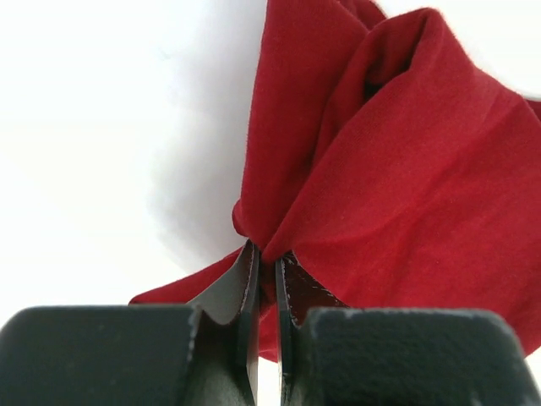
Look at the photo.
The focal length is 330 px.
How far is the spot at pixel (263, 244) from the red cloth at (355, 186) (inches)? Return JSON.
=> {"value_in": 1.8}
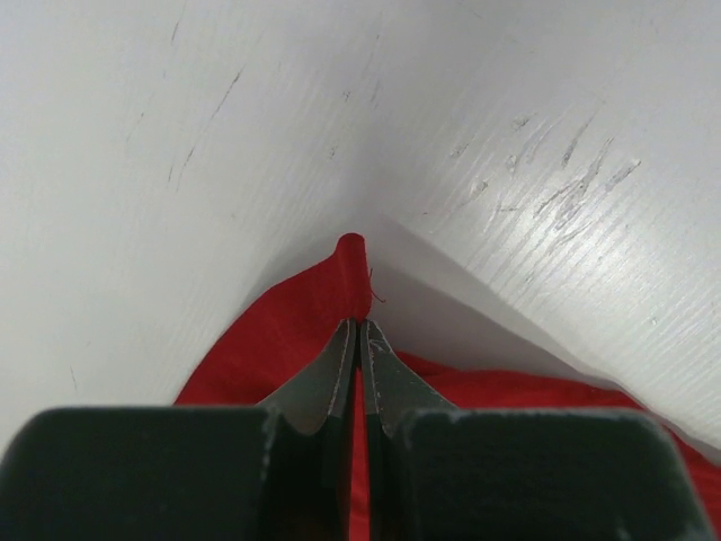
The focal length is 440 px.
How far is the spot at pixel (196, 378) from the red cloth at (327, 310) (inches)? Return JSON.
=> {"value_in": 3.7}
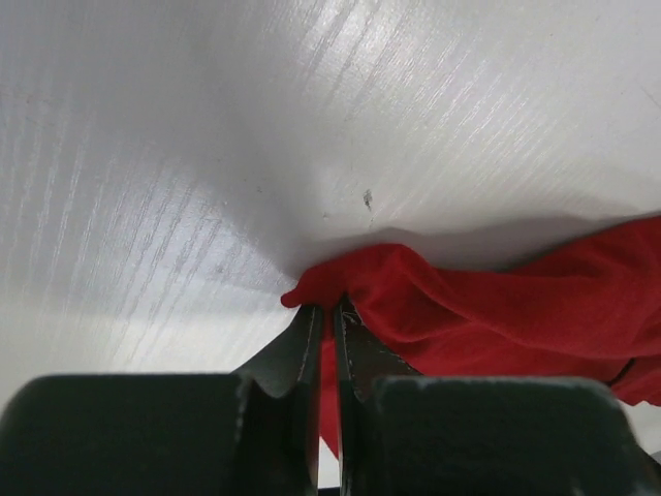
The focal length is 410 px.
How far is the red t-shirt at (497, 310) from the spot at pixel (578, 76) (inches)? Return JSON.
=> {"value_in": 3.0}
